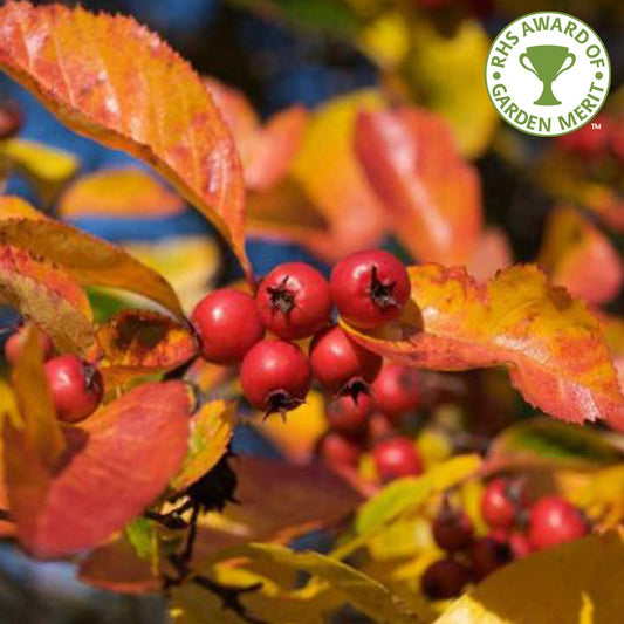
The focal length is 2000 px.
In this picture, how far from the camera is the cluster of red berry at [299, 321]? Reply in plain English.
Maybe 362 mm.
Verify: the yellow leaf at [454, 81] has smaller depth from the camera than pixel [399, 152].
no
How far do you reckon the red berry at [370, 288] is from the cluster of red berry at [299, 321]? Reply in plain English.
Somewhere around 15 mm.
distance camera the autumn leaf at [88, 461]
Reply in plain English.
Estimated at 323 mm.
